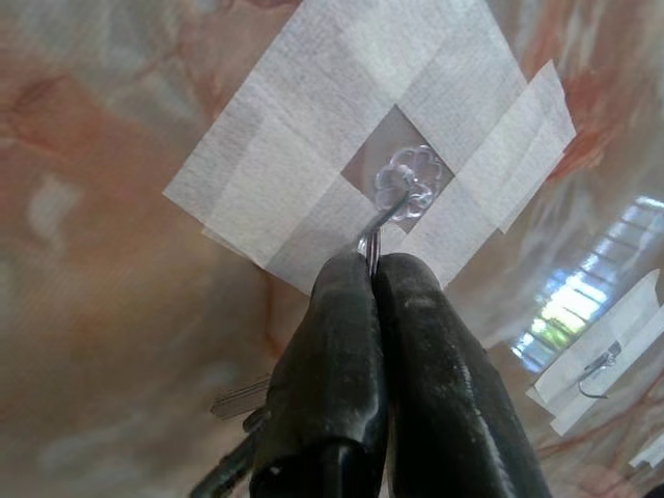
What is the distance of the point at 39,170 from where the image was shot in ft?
0.27

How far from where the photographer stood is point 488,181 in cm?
13.2

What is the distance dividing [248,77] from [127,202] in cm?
3.8

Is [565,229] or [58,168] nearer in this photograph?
[58,168]

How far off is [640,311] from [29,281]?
0.857 feet

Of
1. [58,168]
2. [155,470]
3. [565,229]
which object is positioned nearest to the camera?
[58,168]

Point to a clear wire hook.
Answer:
[407, 186]

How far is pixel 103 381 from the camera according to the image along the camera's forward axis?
0.11 metres

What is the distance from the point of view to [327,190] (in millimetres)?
110

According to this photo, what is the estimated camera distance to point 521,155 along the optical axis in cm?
13.2

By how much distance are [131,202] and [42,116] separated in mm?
23

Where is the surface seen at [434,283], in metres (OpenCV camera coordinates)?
(0.022, 0.008, 0.091)

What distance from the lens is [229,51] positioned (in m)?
0.09

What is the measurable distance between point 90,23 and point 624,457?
1.481ft

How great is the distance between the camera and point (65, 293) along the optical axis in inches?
3.72

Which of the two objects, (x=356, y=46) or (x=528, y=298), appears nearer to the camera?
(x=356, y=46)

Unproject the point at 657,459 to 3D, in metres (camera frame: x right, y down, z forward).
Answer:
(0.308, 0.201, 0.394)

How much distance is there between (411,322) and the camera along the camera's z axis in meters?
0.07
